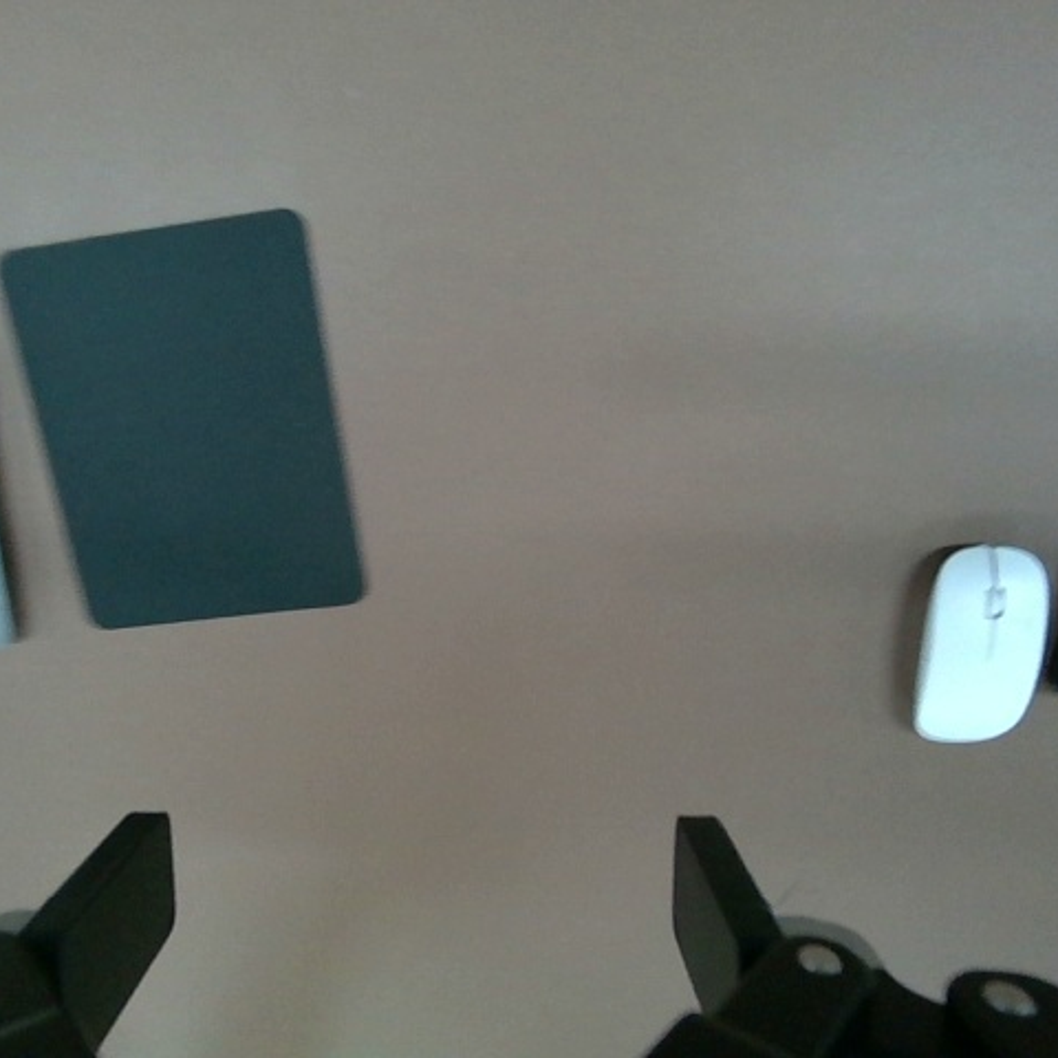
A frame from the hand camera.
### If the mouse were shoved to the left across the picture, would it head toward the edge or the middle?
the middle

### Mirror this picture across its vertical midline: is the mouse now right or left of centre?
left

